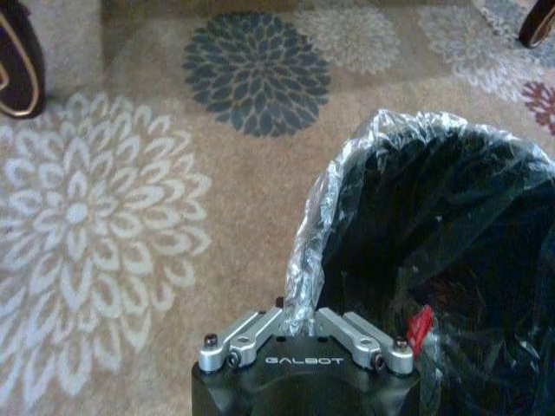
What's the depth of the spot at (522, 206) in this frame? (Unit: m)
about 0.197 meters
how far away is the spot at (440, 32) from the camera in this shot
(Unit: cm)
about 93.9 centimeters
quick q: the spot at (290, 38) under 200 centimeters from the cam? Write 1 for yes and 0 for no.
1
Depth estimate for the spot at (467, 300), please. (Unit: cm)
about 24.6 centimeters
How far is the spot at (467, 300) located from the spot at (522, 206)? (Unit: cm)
about 8.0 centimeters
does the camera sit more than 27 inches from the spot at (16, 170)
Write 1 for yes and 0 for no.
0
